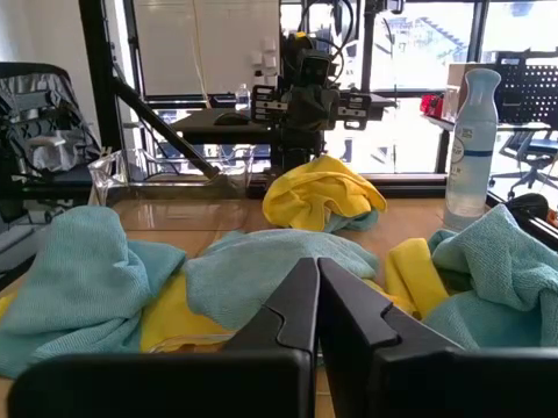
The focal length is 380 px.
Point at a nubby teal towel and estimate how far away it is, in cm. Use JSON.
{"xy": [519, 309], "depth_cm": 30.4}
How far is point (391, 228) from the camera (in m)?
0.618
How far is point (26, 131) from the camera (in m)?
0.797
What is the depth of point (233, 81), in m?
3.196
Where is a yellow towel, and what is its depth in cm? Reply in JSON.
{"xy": [320, 189], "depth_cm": 59.3}
